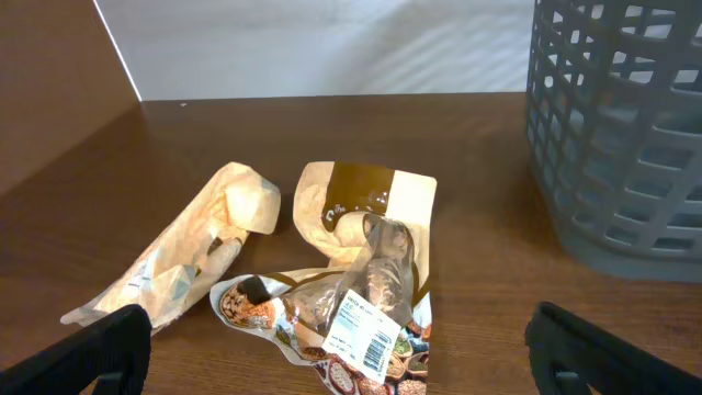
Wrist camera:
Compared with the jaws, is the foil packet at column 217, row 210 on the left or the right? My answer: left.
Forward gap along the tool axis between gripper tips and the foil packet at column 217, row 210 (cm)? 22.6cm or so.
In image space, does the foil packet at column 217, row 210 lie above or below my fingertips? The foil packet at column 217, row 210 appears above the fingertips in the picture.
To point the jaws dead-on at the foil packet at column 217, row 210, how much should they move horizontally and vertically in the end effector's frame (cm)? Go 12.7cm to the left and 8.6cm down.
